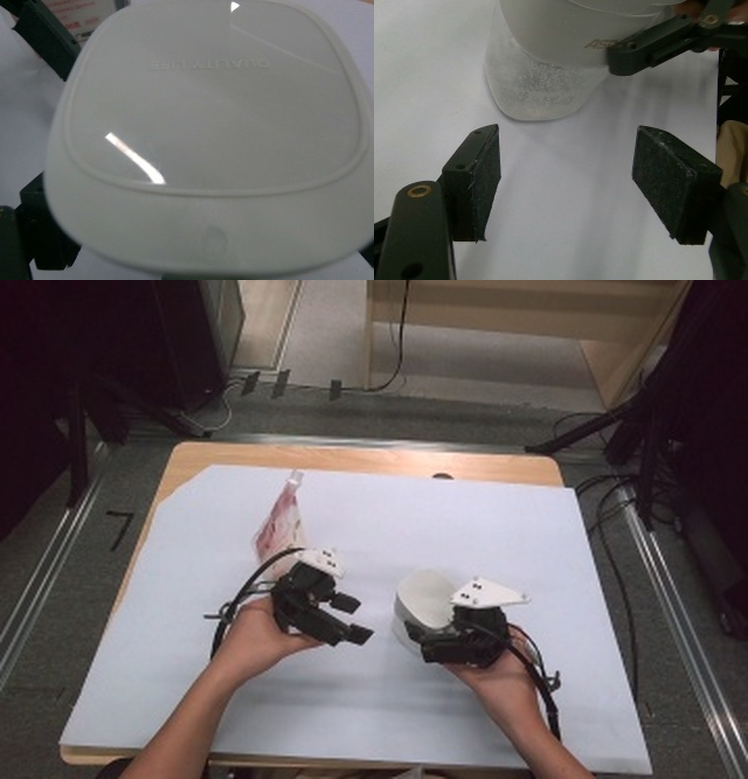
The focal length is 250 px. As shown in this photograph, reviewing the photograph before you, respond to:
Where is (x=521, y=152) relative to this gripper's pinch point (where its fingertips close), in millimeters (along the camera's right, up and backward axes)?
(-29, -7, -66)

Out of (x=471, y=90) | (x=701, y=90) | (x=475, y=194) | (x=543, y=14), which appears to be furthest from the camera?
(x=701, y=90)

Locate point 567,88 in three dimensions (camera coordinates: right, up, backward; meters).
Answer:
(0.004, 0.035, -0.173)

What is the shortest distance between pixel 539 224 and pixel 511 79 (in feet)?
0.320

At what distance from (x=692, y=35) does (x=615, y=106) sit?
0.087 metres

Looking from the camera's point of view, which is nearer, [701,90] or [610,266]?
[610,266]

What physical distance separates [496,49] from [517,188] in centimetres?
9.4

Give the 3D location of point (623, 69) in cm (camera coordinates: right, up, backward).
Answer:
(3.8, 4.3, -15.8)

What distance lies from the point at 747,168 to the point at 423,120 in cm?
34.1

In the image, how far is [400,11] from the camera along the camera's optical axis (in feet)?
0.610

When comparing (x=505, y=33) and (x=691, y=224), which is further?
(x=505, y=33)

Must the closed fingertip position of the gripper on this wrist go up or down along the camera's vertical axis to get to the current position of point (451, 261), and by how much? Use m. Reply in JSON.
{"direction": "down", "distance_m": 0.022}

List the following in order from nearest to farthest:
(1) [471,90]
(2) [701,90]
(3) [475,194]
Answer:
1. (3) [475,194]
2. (1) [471,90]
3. (2) [701,90]

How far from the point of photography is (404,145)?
0.149 metres

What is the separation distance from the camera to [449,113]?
0.168 metres

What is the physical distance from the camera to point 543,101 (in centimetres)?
18.0

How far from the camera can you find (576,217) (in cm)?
17.5

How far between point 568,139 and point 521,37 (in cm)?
8.3

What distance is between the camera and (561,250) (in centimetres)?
16.2

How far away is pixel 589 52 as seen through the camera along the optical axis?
0.153 m

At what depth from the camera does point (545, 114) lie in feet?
0.622

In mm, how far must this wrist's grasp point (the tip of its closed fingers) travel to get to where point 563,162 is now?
78

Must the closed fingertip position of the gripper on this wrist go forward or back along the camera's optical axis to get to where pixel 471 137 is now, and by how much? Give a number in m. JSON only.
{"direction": "back", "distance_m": 0.022}

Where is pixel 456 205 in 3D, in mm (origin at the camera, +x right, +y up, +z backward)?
(-30, -19, -69)

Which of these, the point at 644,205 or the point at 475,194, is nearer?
the point at 475,194

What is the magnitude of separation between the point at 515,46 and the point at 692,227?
0.130 meters

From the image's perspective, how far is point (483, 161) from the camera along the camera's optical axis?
3.09 inches
